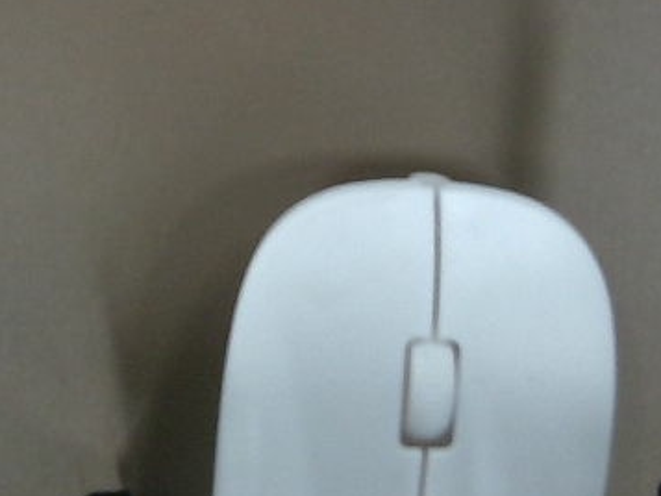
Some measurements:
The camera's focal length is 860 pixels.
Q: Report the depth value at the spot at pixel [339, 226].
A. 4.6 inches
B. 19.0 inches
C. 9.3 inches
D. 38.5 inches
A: A
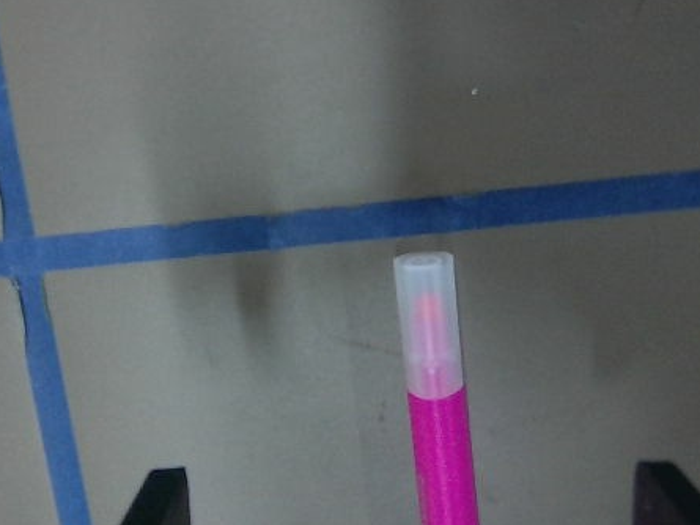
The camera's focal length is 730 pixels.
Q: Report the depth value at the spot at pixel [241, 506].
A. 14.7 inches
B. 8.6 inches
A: B
